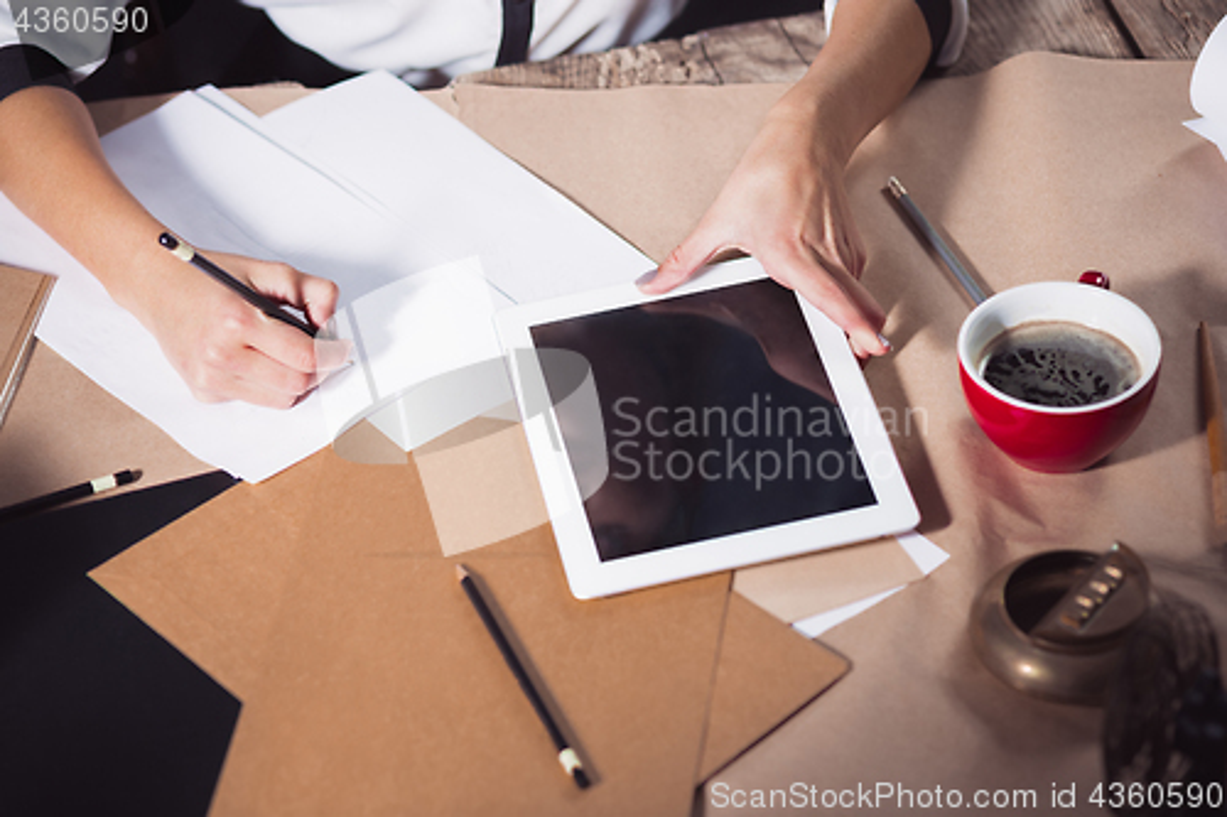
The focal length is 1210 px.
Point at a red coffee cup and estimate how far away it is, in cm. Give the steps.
Position in the image: (1046, 420)
Edges: (1026, 467), (1095, 273)
Size in pixels = √((1095 - 1026)² + (467 - 273)²) = 206 px
Real size ≈ 10.9 cm
Depth = focal length · real size / size in pixels = 1210 · 10.9 / 206 = 64.0 cm
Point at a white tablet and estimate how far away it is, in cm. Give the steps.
Position in the image: (698, 428)
Edges: (516, 393), (899, 472)
Size in pixels = √((899 - 516)² + (472 - 393)²) = 391 px
Real size ≈ 22.1 cm
Depth = focal length · real size / size in pixels = 1210 · 22.1 / 391 = 68.4 cm
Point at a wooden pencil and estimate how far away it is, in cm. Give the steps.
Position in the image: (523, 680)
Edges: (457, 565), (585, 786)
Size in pixels = √((585 - 457)² + (786 - 565)²) = 255 px
Real size ≈ 12.5 cm
Depth = focal length · real size / size in pixels = 1210 · 12.5 / 255 = 59.3 cm
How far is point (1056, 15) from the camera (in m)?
0.927
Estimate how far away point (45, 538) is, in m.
0.709
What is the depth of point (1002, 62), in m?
0.895
